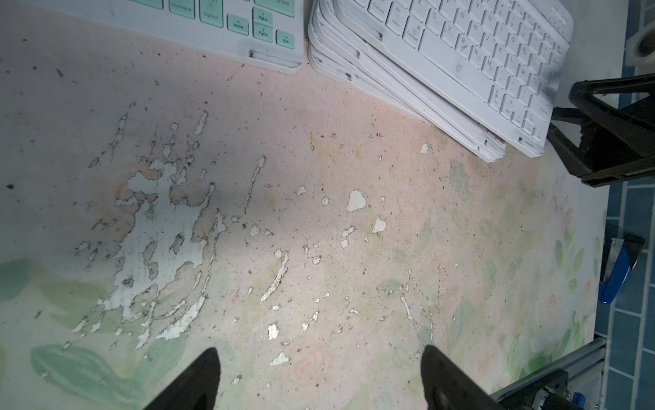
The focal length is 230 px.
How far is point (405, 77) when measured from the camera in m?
0.191

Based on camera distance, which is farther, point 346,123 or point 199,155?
point 346,123

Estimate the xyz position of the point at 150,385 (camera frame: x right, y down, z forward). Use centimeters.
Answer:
(-11.3, 10.6, 15.1)

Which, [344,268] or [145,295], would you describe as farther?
[344,268]

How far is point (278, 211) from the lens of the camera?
17.8 centimetres

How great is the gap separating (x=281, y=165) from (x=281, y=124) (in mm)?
29

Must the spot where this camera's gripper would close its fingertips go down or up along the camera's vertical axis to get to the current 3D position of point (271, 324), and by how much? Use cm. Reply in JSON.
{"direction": "down", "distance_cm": 3.2}

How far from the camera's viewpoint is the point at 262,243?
17.5 cm

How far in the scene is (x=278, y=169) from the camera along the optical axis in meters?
0.176

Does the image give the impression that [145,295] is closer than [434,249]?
Yes

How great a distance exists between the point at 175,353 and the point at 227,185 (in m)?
0.111

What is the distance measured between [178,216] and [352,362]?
0.629 ft

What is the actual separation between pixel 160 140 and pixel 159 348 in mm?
126

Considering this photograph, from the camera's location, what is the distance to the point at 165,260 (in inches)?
5.86

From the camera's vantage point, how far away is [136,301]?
14.4cm

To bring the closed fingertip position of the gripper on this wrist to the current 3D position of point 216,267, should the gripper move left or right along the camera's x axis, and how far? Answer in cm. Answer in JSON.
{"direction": "left", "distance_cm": 7.5}

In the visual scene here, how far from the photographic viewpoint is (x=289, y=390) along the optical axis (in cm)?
19.2

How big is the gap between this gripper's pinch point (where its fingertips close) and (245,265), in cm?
9.6

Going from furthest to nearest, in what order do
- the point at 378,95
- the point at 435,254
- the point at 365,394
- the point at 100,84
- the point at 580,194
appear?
the point at 580,194 > the point at 435,254 > the point at 365,394 > the point at 378,95 > the point at 100,84

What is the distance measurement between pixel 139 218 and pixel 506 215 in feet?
1.305

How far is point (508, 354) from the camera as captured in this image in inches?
13.21

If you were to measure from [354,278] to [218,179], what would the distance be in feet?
0.457

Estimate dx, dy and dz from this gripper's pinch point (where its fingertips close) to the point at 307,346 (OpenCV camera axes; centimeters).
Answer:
(-1.3, 5.7, 10.2)

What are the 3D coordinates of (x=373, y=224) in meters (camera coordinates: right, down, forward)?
(0.048, 0.011, 0.217)

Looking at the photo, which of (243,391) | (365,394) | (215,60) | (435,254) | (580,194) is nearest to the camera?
(215,60)

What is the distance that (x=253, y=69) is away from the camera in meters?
0.163

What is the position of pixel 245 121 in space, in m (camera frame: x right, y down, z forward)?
(-0.055, -0.061, 0.164)
